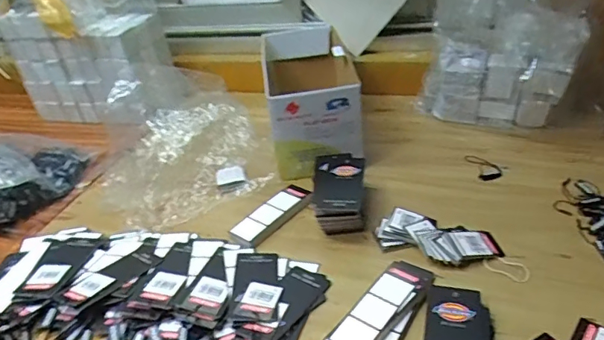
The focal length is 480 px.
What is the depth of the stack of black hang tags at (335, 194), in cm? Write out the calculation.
Edges: (339, 153), (338, 233)
Actual size ≈ 10.2 cm
Size in pixels = √((339 − 338)² + (233 − 153)²) = 80 px
Depth = focal length × actual size ÷ size in pixels = 480 × 10.2 ÷ 80 = 61.2 cm
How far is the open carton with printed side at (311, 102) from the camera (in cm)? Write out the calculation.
Edges: (286, 29), (311, 176)
Actual size ≈ 24.3 cm
Size in pixels = √((311 − 286)² + (176 − 29)²) = 149 px
Depth = focal length × actual size ÷ size in pixels = 480 × 24.3 ÷ 149 = 78.3 cm
